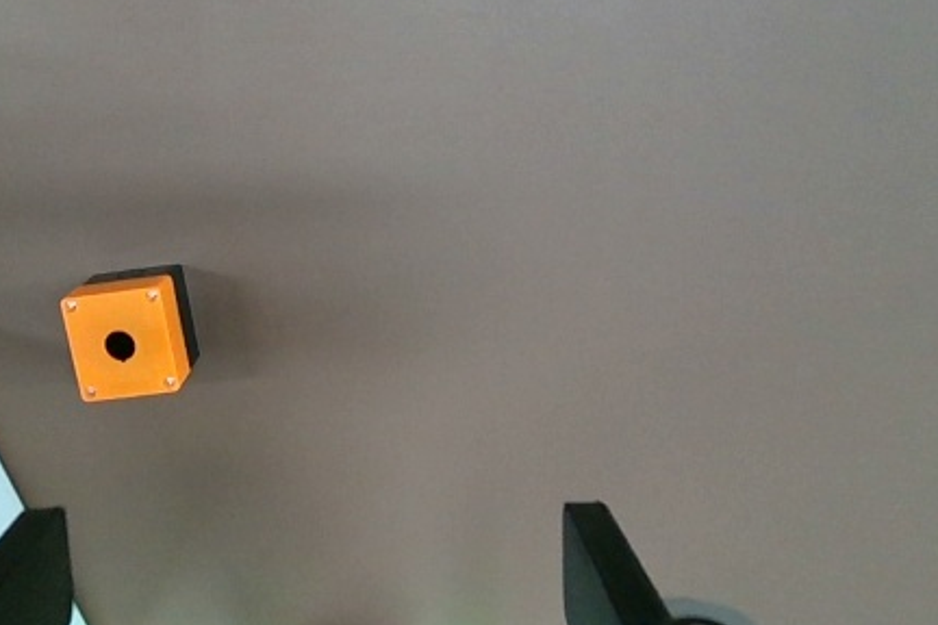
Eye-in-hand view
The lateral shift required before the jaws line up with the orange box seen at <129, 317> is 154 millimetres to the left.
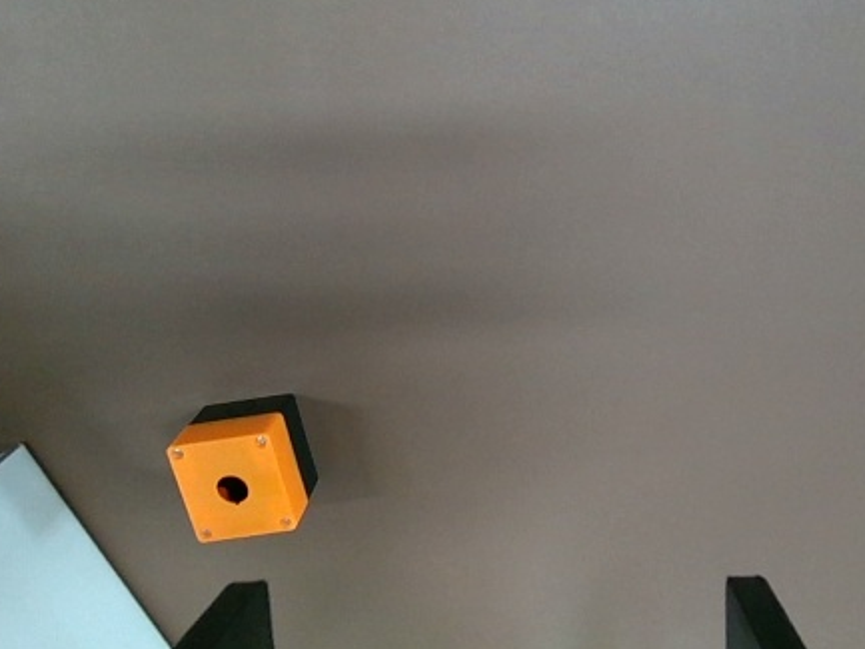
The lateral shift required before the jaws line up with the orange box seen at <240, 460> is 197 millimetres to the left.
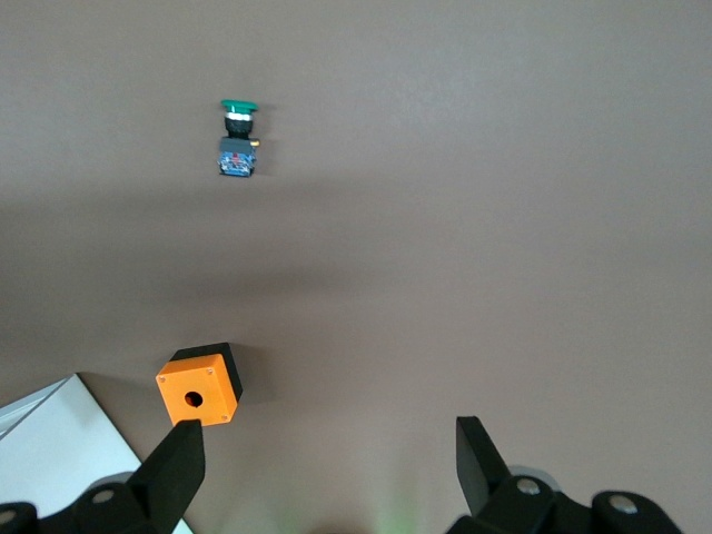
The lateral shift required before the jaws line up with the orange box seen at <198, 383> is 176 millimetres to the left.
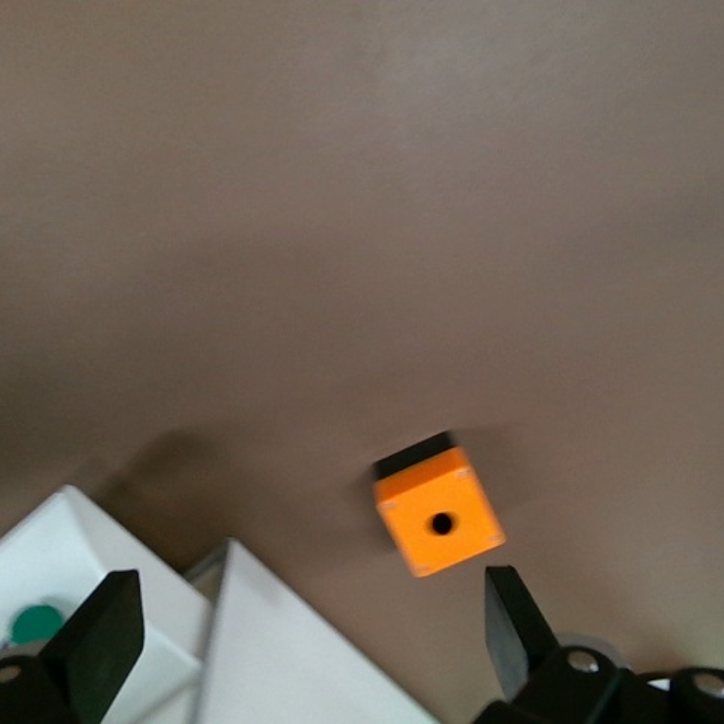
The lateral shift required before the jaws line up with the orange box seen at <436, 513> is 80 millimetres to the right.
